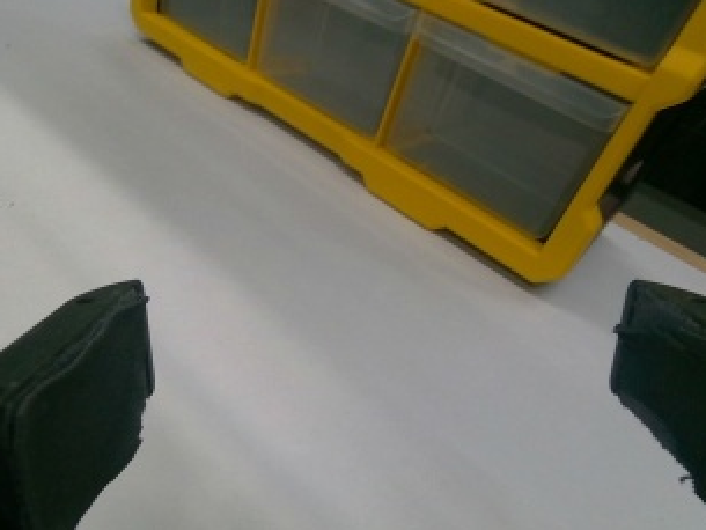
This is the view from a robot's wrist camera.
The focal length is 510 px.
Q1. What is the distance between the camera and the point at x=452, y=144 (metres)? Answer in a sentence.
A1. The distance from the camera to the point at x=452, y=144 is 0.288 m.

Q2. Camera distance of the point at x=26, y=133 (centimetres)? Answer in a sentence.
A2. In camera coordinates, the point at x=26, y=133 has a depth of 26.0 cm.

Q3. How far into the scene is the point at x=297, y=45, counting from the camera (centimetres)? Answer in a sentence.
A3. Relative to the camera, the point at x=297, y=45 sits at a depth of 33.1 cm.

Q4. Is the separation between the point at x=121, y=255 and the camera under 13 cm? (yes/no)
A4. no

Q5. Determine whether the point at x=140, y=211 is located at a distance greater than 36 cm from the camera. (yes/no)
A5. no

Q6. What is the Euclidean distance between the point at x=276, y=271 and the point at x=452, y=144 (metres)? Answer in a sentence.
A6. In the real scene, the point at x=276, y=271 and the point at x=452, y=144 are separated by 0.129 m, point to point.

